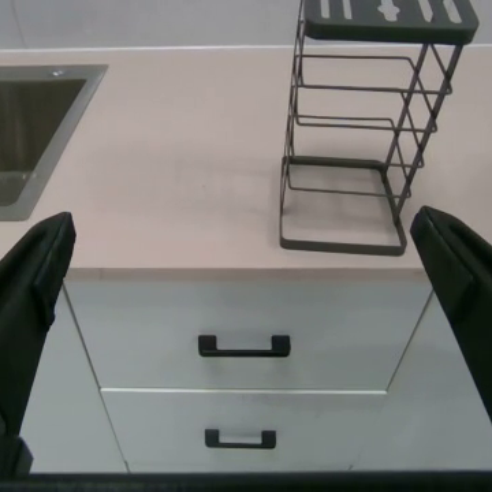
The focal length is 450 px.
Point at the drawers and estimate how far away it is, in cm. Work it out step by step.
Pixel: (243, 340)
Edge pixels: (82, 335), (409, 335)
Span in pixels = 409 - 82 = 327 px
True span: about 36.4 cm
Depth = focal length * true span / span in pixels = 450 * 36.4 / 327 = 50.1 cm
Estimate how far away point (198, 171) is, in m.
0.533
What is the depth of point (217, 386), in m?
0.568
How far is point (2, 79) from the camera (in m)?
0.756
